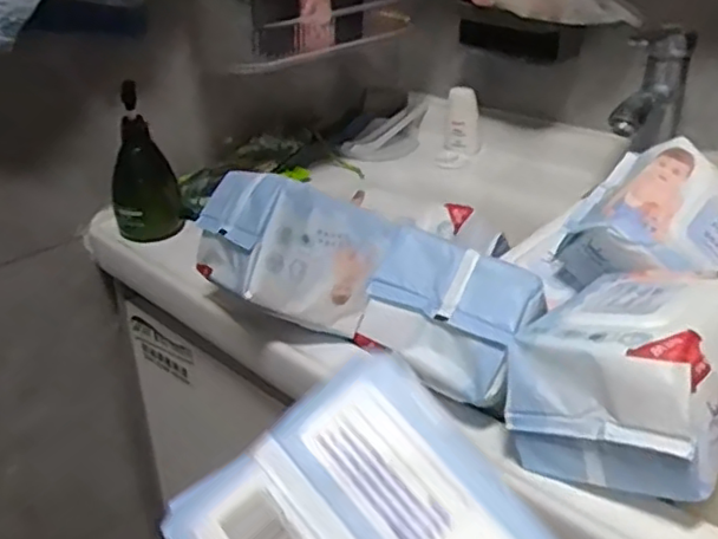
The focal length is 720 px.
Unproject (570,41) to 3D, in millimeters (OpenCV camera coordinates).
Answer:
(227, -244, 789)

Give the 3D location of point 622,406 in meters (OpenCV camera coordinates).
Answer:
(0.140, 0.072, 0.391)

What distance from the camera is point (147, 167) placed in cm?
71.3

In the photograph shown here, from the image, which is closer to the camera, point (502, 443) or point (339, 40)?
point (502, 443)

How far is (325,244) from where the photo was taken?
0.53 m

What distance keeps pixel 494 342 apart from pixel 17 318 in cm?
51.8

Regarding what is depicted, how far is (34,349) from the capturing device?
75.9 cm

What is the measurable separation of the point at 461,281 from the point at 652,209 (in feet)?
0.52

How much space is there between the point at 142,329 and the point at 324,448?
0.56 m

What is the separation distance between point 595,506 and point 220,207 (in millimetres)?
337

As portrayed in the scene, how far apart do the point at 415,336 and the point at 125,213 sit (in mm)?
354

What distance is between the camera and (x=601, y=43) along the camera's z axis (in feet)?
2.60

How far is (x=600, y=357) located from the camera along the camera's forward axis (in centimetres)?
39.6

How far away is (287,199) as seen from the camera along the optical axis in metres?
0.51

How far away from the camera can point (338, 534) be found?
0.821 ft

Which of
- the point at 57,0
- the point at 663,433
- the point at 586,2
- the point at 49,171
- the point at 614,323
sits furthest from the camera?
the point at 586,2

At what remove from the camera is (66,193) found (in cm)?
69.3

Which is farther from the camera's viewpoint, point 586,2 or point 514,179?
point 514,179

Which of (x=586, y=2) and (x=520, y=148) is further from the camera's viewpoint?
(x=520, y=148)

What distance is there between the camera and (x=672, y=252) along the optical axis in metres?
0.51

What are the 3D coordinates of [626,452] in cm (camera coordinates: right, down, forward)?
(14.3, 9.8, 39.5)

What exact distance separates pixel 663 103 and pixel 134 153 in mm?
509

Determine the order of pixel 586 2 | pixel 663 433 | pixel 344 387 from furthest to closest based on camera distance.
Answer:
pixel 586 2 → pixel 663 433 → pixel 344 387
